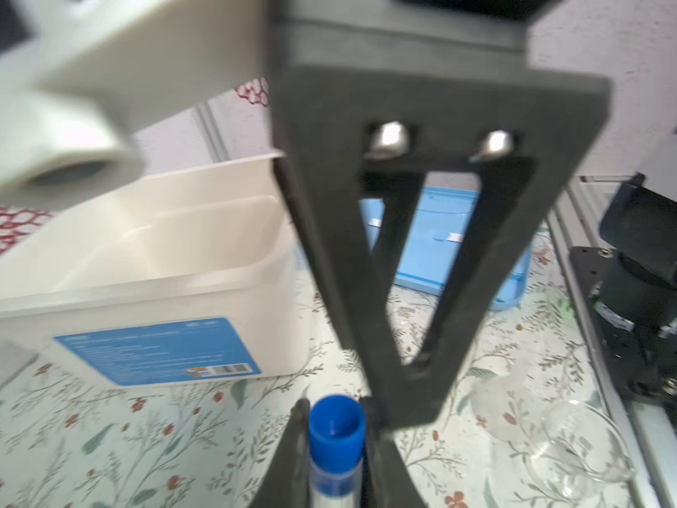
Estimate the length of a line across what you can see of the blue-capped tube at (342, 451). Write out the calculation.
Actual span ≈ 1.3 cm
Endpoints: (310, 451), (362, 451)
Span in pixels = 362 - 310 = 52 px
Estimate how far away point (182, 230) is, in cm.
44.3
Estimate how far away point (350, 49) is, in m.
0.04
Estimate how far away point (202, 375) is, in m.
0.32
